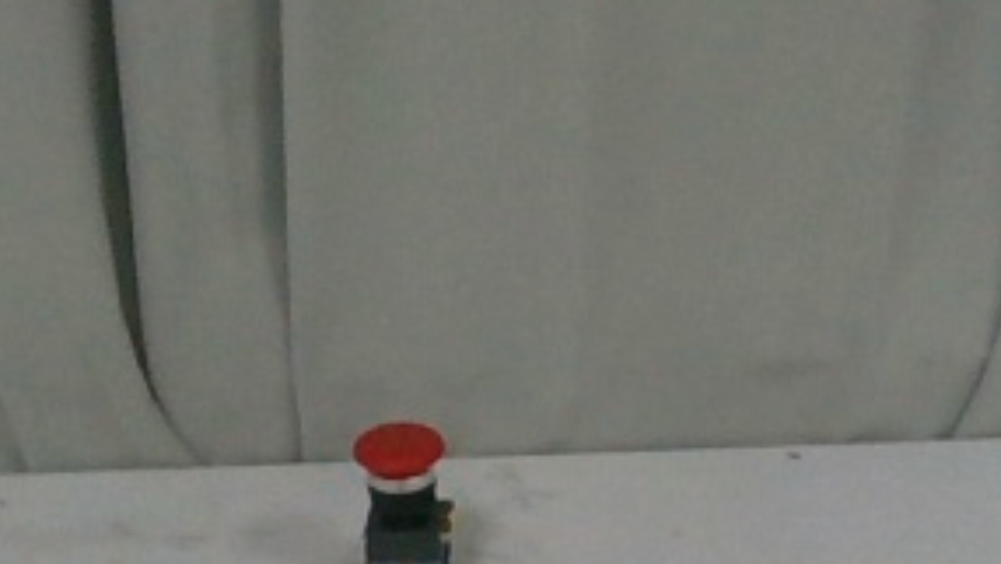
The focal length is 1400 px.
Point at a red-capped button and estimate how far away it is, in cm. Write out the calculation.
Position in the image: (393, 450)
Endpoints: (355, 458), (442, 445)
Apparent span = sqrt((442 - 355)**2 + (458 - 445)**2) = 88 px
Physical span ~ 3.6 cm
Distance = focal length * physical span / apparent span = 1400 * 3.6 / 88 = 57.3 cm
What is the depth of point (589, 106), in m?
0.59
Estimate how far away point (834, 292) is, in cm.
64.8
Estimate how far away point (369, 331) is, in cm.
65.7
